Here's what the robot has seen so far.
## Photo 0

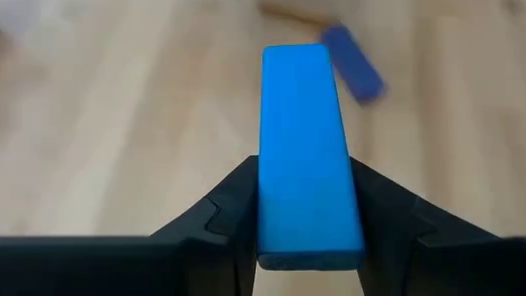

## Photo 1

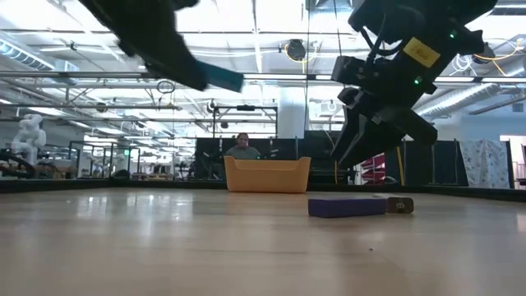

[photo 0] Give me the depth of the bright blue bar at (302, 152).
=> Roughly 9.0 centimetres.
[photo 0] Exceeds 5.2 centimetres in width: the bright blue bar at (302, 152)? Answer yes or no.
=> No
